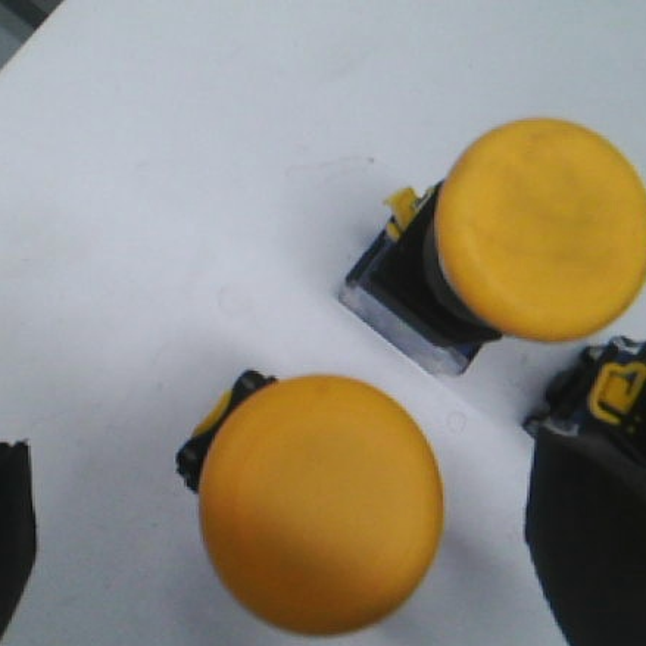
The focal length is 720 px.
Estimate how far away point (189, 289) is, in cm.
18.7
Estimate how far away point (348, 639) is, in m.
0.183
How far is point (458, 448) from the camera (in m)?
0.194
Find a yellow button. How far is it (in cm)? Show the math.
Pixel: (320, 493)
Edges: (320, 375), (320, 633)
Apparent span = 633 - 375 = 258 px
Actual span ≈ 3.8 cm
Depth = focal length * actual span / apparent span = 720 * 3.8 / 258 = 10.6 cm
